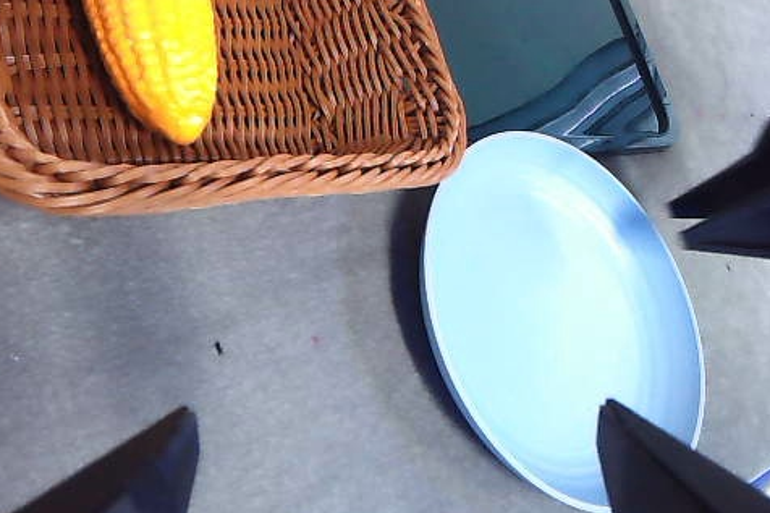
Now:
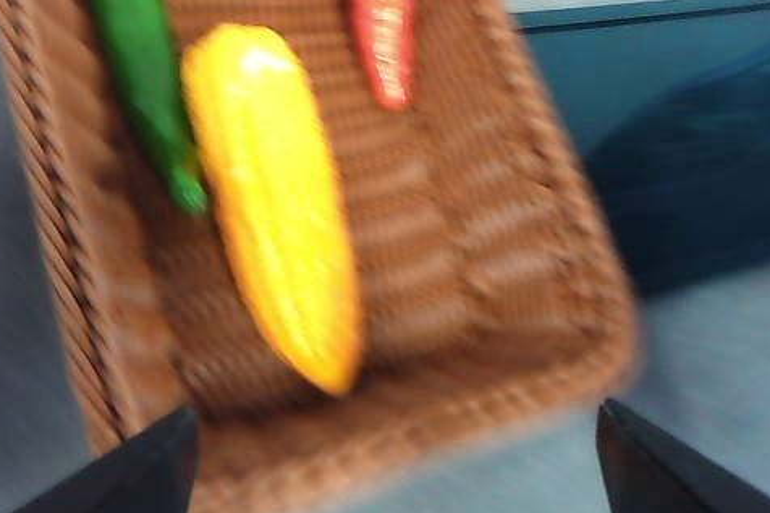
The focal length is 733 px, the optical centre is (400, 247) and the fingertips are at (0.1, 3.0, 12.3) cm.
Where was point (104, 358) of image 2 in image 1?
out of view
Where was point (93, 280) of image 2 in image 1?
out of view
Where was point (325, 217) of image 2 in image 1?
out of view
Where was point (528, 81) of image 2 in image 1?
out of view
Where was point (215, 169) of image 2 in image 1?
out of view
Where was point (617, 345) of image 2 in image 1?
[453, 146]
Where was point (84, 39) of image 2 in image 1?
out of view
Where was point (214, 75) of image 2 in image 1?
out of view
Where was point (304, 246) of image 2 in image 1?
out of view
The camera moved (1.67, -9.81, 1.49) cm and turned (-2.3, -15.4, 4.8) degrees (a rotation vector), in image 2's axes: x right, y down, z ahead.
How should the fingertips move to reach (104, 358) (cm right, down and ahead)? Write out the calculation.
Match in image 1: out of view, so can't triangulate
Estimated depth ~ 22.1 cm
Right of the camera = (x - centre x) * depth / focal length = (104 - 400) * 22.1 / 733 = -8.9 cm
Down from the camera = (y - centre y) * depth / focal length = (358 - 247) * 22.1 / 733 = 3.3 cm
From the fingertips = (right, down, depth) - fingertips = (-8.9, 3.3, 22.1) - (0.1, 3.0, 12.3) = (-9.0, 0.3, 9.8) cm
Would closing now pinch that exact spot? no
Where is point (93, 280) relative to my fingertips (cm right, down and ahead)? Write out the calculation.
Match in image 1: out of view, so can't triangulate
Estimated depth ~ 22.8 cm
Right of the camera = (x - centre x) * depth / focal length = (93 - 400) * 22.8 / 733 = -9.5 cm
Down from the camera = (y - centre y) * depth / focal length = (280 - 247) * 22.8 / 733 = 1.0 cm
From the fingertips = (right, down, depth) - fingertips = (-9.5, 1.0, 22.8) - (0.1, 3.0, 12.3) = (-9.6, -2.0, 10.5) cm
Would closing now pinch that exact spot? no
